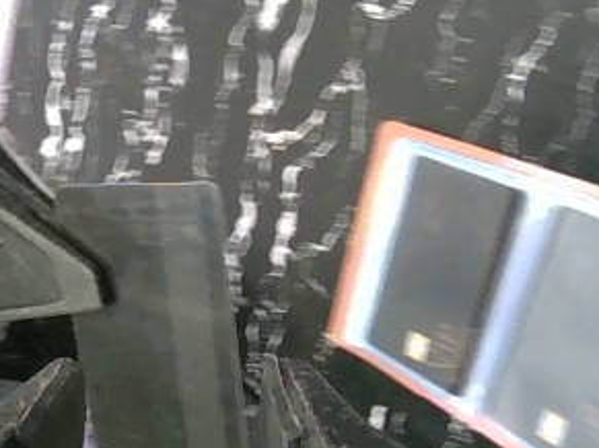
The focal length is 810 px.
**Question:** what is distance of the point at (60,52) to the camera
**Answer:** That's 24.6 inches.

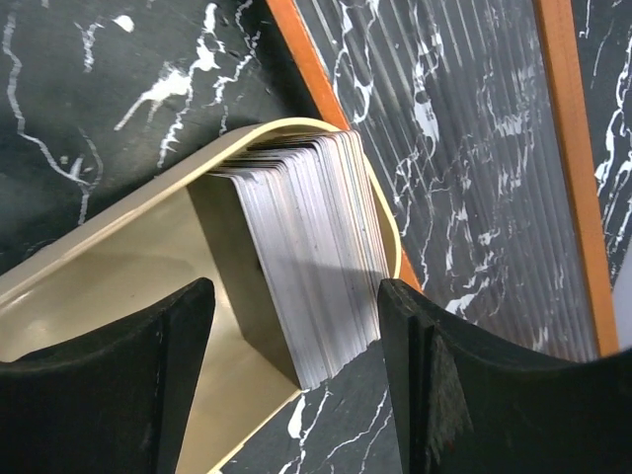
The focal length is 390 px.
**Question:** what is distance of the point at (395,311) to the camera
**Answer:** That's 4.5 inches.

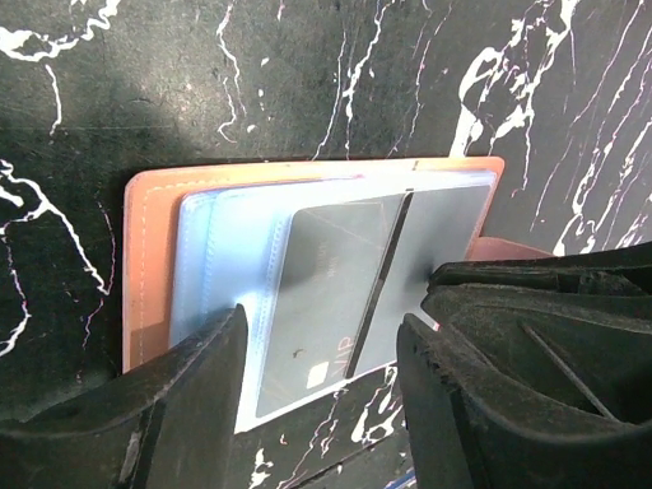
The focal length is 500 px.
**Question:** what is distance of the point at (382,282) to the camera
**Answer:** That's 7.5 inches.

